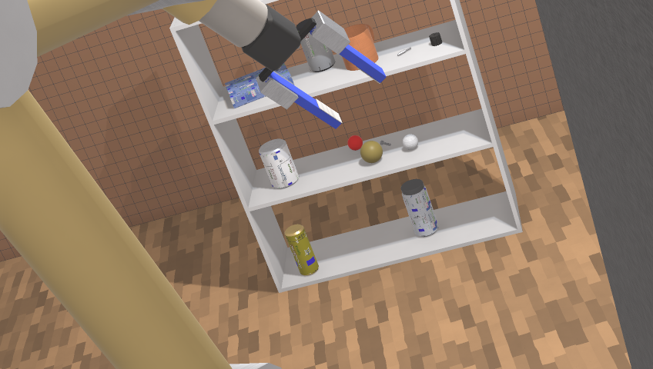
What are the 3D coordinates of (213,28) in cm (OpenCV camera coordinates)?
(-12.9, -18.0, 137.6)

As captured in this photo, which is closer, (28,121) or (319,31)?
(28,121)

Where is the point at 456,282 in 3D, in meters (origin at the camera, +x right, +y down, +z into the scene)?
(0.316, 0.239, 2.924)

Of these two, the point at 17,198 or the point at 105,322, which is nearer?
the point at 17,198

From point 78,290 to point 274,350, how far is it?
198.8 centimetres

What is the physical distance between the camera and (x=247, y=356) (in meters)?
2.938

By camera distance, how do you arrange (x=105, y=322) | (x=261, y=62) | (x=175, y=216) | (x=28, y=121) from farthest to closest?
(x=175, y=216)
(x=261, y=62)
(x=105, y=322)
(x=28, y=121)

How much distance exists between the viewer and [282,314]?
3054 millimetres

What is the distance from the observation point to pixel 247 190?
3.071m

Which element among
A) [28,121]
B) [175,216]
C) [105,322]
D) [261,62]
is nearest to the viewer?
[28,121]

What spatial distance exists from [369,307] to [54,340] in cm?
94.2

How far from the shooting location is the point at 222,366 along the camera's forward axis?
42.81 inches

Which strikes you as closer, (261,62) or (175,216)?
(261,62)

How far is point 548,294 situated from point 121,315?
190.7 centimetres

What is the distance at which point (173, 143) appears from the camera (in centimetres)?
364.4

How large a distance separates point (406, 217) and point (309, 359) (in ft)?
1.920

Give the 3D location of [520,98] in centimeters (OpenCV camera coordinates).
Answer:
(57.0, -25.4, 351.6)

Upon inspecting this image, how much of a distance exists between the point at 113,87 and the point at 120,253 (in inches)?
104.83

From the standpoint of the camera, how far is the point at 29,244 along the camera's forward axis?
3.043 ft

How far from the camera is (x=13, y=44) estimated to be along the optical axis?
2.783 ft

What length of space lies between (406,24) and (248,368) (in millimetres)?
2416

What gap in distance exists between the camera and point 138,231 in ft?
12.285

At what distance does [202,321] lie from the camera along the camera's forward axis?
315.0 centimetres
